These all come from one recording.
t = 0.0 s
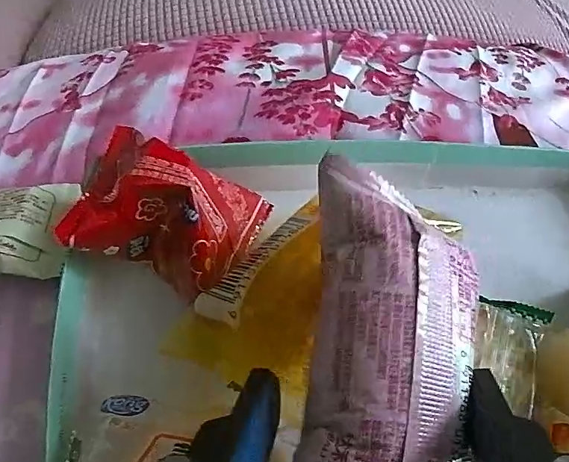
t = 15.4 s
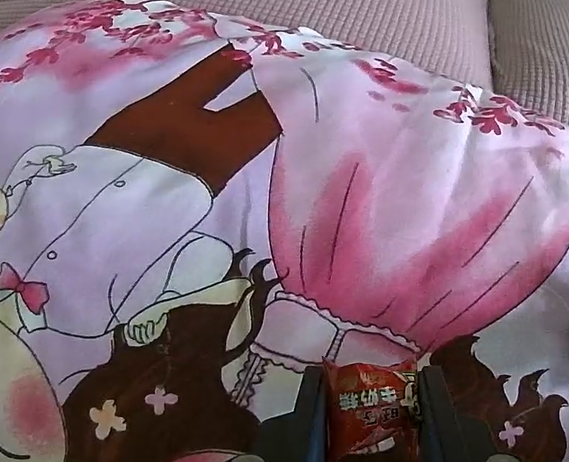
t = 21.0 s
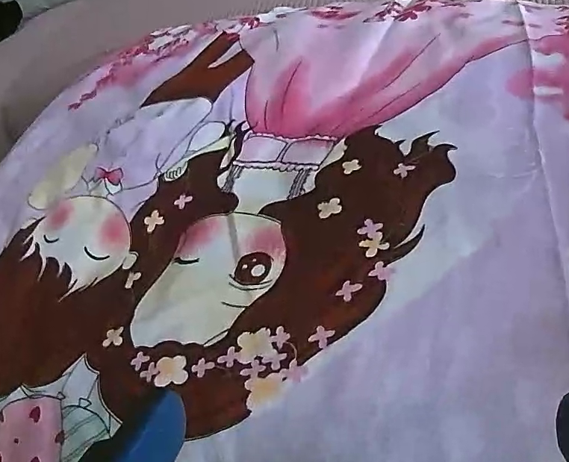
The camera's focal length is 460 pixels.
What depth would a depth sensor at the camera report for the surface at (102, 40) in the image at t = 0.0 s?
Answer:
~13.6 inches
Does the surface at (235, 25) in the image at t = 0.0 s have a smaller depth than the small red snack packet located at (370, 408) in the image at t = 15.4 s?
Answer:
no
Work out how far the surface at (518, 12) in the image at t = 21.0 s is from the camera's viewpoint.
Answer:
~12.3 inches
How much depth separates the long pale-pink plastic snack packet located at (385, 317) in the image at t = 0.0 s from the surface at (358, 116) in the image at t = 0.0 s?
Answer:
~6.7 inches
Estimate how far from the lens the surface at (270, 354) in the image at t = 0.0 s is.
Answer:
~5.5 inches
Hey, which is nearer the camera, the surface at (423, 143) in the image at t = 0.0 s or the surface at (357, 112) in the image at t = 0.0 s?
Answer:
the surface at (423, 143) in the image at t = 0.0 s
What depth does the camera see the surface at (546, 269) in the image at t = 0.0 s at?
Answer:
~8.1 inches
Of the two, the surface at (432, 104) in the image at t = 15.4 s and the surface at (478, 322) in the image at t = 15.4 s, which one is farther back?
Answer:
the surface at (432, 104) in the image at t = 15.4 s
